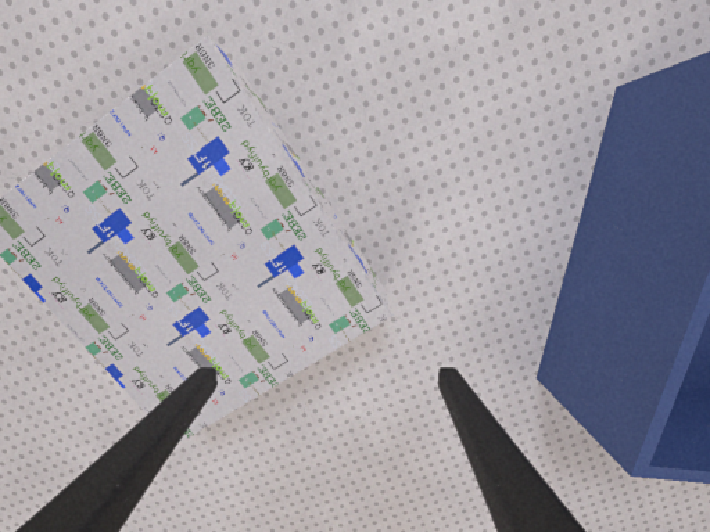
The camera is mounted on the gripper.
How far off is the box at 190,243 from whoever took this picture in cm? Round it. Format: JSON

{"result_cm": 15}

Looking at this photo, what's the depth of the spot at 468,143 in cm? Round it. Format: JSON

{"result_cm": 19}

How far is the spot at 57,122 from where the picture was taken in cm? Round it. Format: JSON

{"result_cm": 19}

